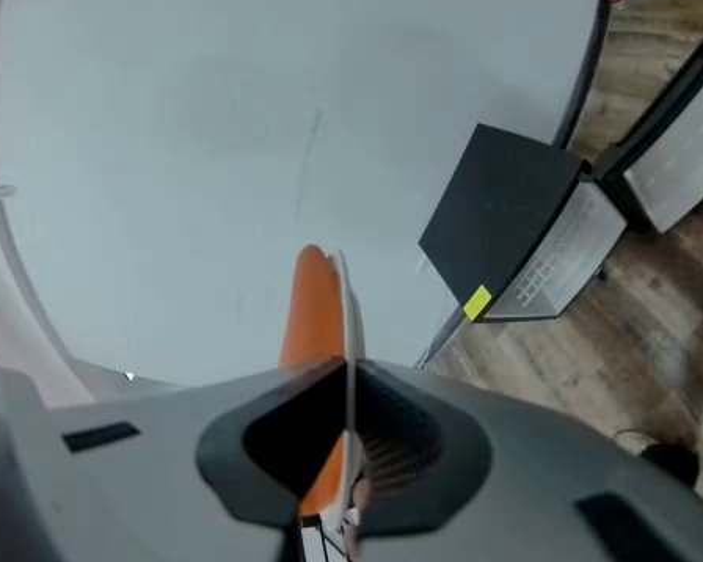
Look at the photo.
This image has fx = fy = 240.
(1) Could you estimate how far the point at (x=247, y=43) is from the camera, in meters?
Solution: about 0.332 meters
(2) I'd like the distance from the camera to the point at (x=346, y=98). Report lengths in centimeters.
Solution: about 45.1 centimeters
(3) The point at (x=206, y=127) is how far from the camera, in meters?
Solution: about 0.440 meters
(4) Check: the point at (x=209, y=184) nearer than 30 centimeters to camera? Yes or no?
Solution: no
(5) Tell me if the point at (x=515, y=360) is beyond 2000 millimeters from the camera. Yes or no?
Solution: no
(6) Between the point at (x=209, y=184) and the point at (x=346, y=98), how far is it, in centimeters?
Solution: about 41.5 centimeters
